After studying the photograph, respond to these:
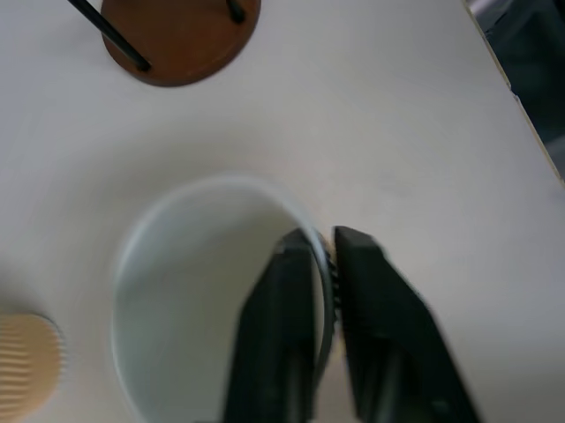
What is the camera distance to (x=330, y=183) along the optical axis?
7.50 inches

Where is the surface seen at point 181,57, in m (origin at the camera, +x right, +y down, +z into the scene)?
(-0.061, -0.095, 0.211)

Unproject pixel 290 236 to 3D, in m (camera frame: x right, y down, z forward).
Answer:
(0.002, 0.006, 0.086)

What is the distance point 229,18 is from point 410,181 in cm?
14.4

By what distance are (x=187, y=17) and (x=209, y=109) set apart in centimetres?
6.3

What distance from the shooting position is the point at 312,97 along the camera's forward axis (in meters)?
0.198

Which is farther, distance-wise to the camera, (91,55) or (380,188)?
(91,55)

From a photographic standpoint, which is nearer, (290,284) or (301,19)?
(290,284)

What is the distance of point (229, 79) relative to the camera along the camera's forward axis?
0.209 metres

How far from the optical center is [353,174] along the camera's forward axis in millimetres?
189

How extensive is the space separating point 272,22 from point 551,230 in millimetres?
190

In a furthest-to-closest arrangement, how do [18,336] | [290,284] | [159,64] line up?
1. [159,64]
2. [18,336]
3. [290,284]

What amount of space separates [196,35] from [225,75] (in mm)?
31

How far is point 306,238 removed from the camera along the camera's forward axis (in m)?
0.085

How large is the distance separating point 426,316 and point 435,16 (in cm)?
19.2

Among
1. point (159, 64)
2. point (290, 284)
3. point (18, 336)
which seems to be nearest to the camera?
point (290, 284)

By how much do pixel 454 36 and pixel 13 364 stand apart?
278 mm

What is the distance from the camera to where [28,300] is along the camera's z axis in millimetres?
217

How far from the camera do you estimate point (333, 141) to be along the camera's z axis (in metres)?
0.193

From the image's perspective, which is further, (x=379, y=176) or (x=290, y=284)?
(x=379, y=176)

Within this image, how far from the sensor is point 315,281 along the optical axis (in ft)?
0.235

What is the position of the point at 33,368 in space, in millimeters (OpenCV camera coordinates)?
(-123, 77, 170)

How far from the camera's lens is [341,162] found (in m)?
0.191
